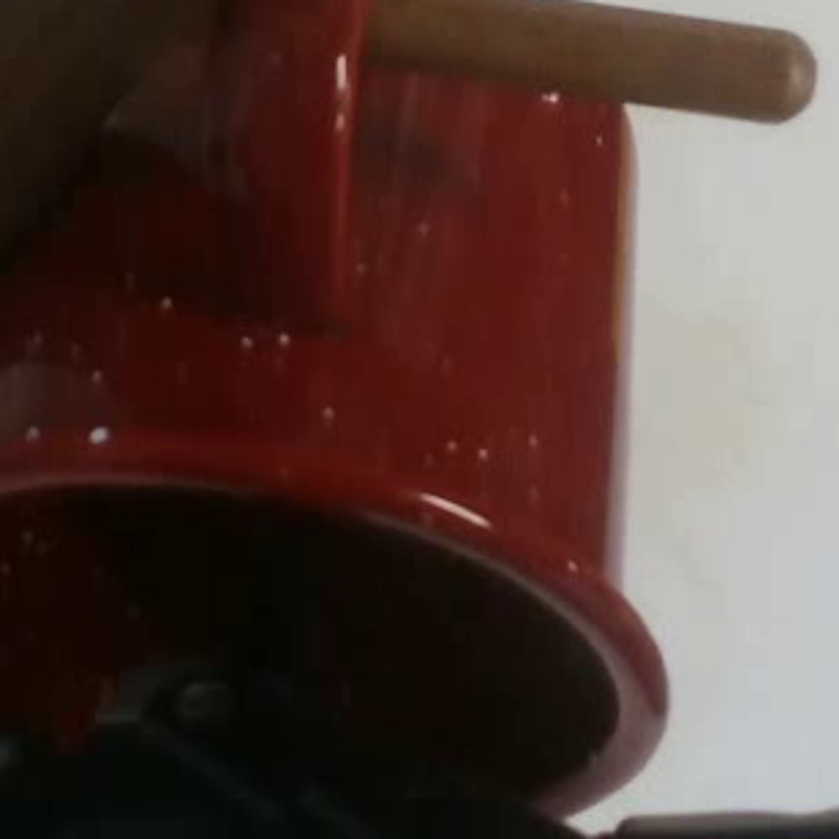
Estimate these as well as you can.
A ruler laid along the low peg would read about 0.042 metres.
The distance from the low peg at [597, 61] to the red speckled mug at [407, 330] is 0.037 metres.
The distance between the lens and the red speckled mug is 0.173 metres.
